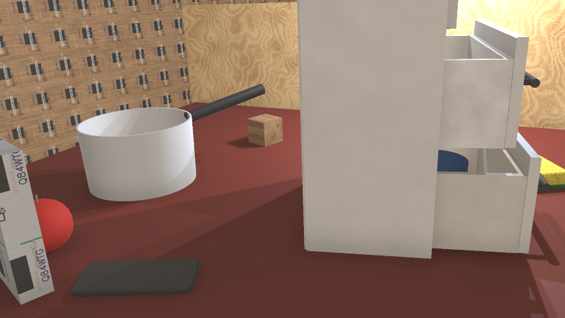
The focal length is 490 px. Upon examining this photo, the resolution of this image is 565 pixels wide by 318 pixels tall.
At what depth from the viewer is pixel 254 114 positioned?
136.1cm

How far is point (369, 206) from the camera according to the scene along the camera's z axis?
61.3cm

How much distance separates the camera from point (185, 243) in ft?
2.242

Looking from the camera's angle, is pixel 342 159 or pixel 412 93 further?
pixel 342 159

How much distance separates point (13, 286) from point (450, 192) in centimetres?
52.7

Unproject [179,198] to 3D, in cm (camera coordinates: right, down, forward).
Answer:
(-17.5, 6.7, 83.3)

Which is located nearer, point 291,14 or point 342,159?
point 342,159

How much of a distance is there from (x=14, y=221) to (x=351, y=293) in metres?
0.382

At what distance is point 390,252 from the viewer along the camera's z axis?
629mm

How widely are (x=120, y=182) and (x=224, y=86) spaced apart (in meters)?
0.711

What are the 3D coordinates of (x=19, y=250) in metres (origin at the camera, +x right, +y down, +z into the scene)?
(-0.294, 0.102, 0.549)

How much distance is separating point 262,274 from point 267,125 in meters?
0.516

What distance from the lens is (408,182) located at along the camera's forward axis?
592 mm

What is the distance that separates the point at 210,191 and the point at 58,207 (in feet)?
0.859

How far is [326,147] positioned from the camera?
0.598m

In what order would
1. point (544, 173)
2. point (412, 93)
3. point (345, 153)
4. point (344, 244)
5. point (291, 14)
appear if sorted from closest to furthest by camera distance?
point (412, 93) → point (345, 153) → point (344, 244) → point (544, 173) → point (291, 14)

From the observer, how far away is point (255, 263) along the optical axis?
0.627 meters

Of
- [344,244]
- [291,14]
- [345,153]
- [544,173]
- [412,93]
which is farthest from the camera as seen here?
[291,14]

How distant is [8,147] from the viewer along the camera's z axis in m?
0.539

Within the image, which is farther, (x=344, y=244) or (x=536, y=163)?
(x=344, y=244)

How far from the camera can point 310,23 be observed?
553 mm

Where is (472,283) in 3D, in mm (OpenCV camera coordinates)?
(219, 143, 566)

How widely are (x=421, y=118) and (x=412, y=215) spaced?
0.405ft
